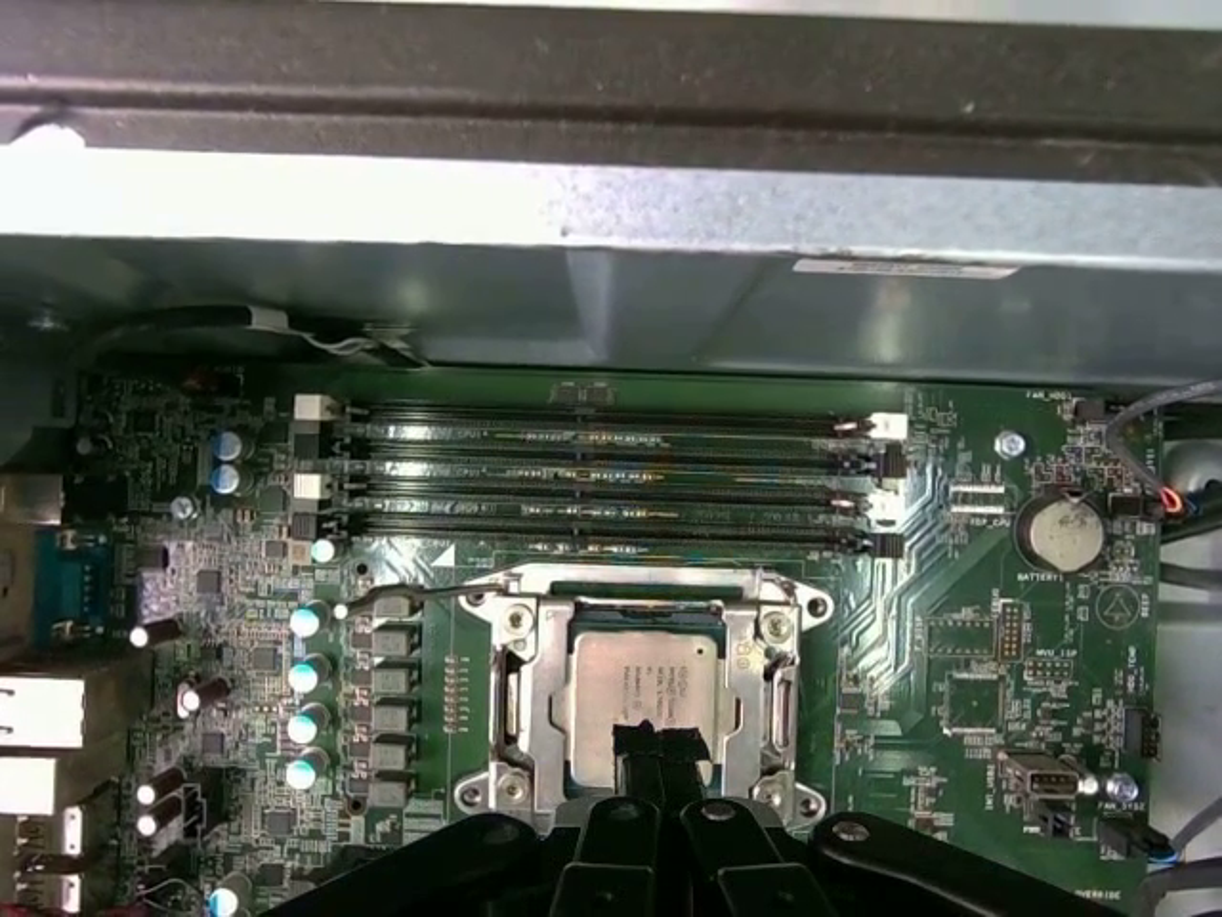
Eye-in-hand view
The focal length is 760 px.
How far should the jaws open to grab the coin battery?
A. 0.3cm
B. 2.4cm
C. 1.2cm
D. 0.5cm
B. 2.4cm
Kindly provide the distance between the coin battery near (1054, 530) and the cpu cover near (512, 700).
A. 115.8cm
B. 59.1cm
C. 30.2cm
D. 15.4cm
D. 15.4cm
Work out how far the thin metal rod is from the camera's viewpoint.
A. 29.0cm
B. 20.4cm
B. 20.4cm
